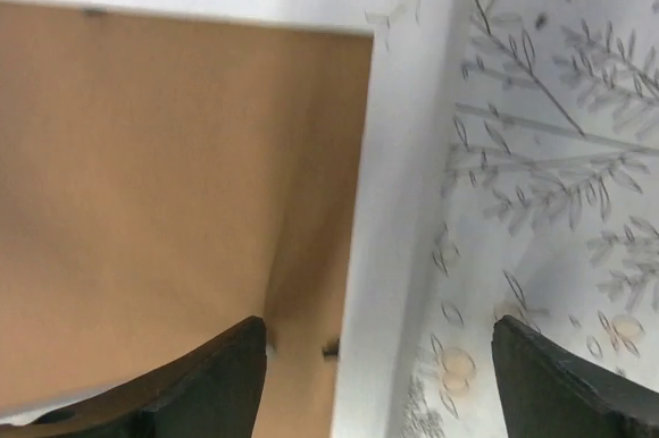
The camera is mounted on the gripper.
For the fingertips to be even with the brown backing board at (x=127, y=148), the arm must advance 2.0 inches.
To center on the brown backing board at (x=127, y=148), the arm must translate left.
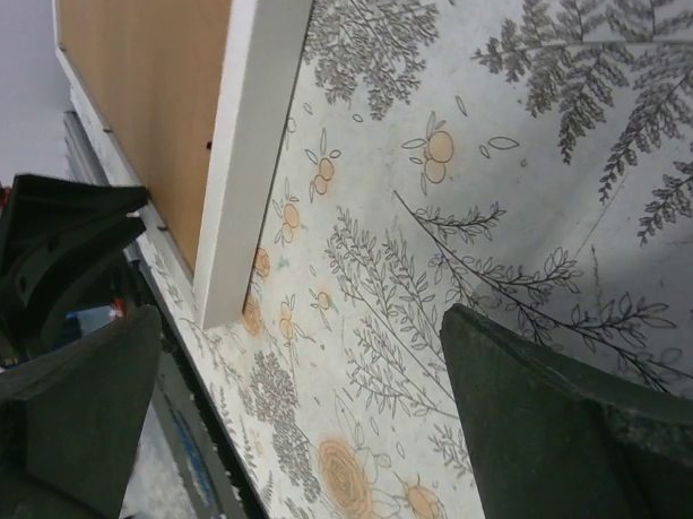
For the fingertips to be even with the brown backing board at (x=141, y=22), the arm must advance 9.4 inches.
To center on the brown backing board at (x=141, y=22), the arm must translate left.
